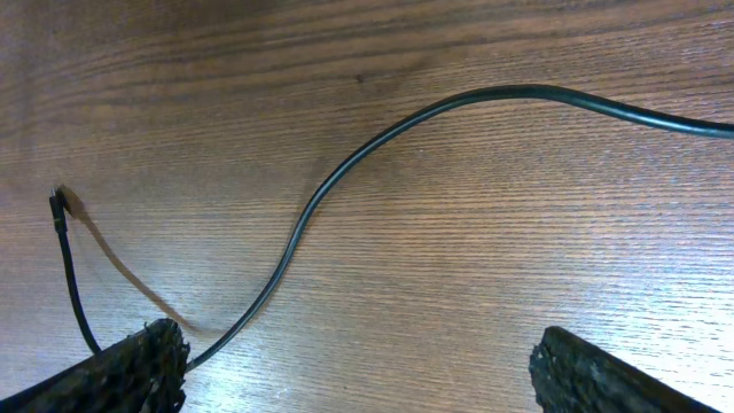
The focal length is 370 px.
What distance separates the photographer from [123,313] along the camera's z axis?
254mm

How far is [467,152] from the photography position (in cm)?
17.1

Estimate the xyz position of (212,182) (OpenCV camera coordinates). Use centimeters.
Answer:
(-8.8, -1.3, 21.7)

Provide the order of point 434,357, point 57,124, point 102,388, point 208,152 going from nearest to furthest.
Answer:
point 102,388
point 434,357
point 208,152
point 57,124

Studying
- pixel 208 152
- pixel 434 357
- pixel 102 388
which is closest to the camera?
pixel 102 388

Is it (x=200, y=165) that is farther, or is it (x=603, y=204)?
(x=200, y=165)

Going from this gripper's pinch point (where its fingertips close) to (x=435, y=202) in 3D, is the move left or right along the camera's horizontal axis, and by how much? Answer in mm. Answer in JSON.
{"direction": "right", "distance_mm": 35}

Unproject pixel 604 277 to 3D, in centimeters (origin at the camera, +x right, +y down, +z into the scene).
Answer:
(10.5, 3.1, 16.1)

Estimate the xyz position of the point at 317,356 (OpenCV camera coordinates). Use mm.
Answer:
(-26, 85, 210)

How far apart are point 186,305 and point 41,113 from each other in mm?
168

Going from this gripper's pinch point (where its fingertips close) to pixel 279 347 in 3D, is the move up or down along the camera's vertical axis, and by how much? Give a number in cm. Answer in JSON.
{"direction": "down", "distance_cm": 4.8}

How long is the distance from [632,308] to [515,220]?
0.061 meters

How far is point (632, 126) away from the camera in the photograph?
0.150 metres

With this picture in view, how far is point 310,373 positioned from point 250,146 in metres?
0.134

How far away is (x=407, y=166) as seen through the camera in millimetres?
181

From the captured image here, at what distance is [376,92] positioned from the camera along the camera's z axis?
0.593 ft

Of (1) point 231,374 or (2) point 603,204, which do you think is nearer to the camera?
(2) point 603,204

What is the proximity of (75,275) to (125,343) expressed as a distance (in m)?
0.245

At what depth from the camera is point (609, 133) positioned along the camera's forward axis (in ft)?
0.502

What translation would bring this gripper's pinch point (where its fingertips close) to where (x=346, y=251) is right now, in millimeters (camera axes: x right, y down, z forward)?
(-9, -10, 102)

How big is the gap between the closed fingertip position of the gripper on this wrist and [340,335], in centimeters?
11.6

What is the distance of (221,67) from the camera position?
205 millimetres

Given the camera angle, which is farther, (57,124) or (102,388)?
(57,124)

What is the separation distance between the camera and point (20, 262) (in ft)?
0.922

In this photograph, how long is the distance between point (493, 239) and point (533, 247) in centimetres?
1.8

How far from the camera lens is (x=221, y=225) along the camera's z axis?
0.219 meters

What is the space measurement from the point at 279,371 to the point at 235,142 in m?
0.136
